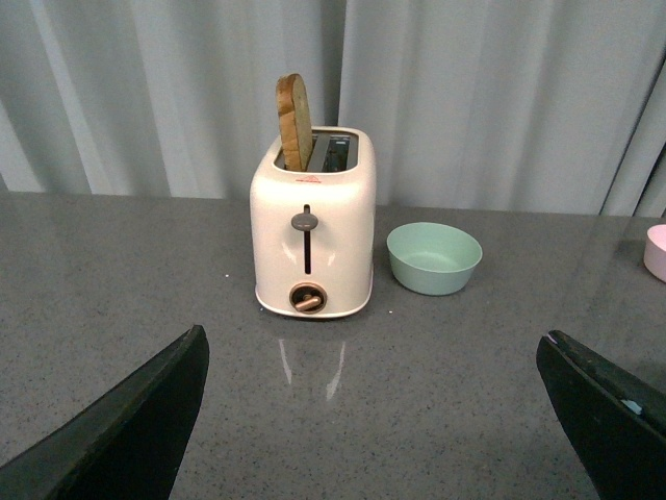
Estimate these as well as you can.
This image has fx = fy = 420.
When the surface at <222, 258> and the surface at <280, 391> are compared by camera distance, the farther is the surface at <222, 258>.
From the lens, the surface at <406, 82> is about 62.8 cm away.
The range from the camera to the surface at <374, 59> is 60.5 cm.
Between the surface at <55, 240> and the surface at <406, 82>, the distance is 58.3 cm.
